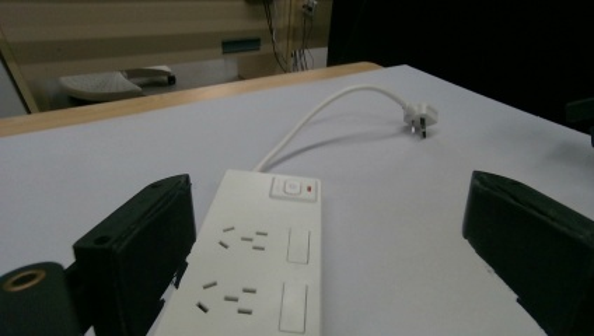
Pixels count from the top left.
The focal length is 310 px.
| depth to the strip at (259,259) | 8 inches |
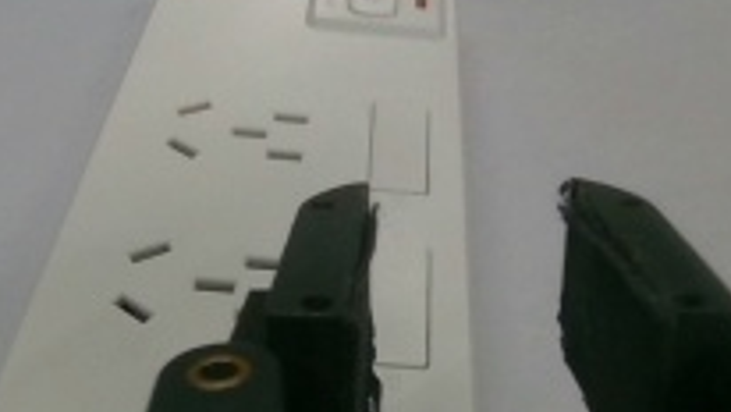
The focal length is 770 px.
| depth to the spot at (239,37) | 8 inches |
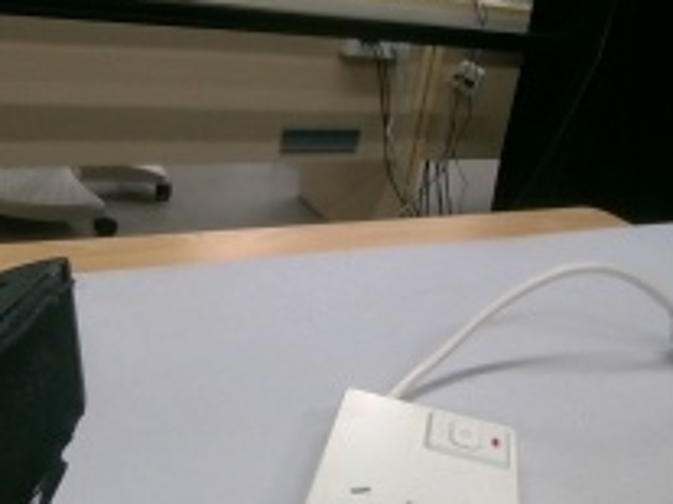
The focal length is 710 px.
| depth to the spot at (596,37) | 60 inches |
